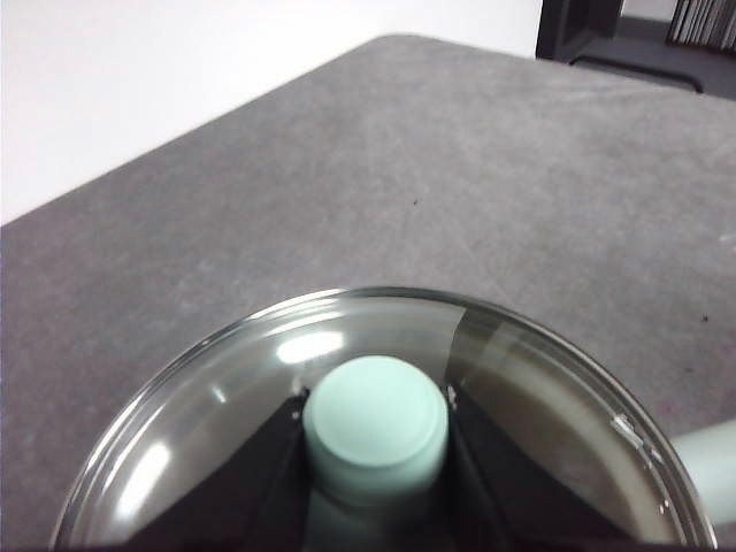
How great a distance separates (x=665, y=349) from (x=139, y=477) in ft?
1.074

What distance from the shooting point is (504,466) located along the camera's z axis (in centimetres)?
8.3

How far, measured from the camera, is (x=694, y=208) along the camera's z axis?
1.504 ft

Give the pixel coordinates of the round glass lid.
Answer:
(346,346)

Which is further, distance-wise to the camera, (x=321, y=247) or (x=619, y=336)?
(x=321, y=247)

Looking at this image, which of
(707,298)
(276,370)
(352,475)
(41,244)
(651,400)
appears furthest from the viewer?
(41,244)

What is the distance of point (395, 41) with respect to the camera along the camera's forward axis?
0.766 meters

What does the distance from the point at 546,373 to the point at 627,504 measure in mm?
39

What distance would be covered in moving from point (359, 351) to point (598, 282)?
0.285 meters

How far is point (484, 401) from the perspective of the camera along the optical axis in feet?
0.519

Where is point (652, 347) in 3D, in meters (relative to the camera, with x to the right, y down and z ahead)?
(0.183, 0.048, 0.349)

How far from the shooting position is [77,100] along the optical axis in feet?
1.581

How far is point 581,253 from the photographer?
0.420 m

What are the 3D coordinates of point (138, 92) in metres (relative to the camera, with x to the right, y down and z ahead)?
(-0.239, -0.184, 0.527)

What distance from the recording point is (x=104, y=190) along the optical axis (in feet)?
1.650

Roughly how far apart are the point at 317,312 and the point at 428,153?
396 mm

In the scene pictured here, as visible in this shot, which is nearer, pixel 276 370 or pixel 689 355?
pixel 276 370

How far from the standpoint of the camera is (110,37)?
19.01 inches
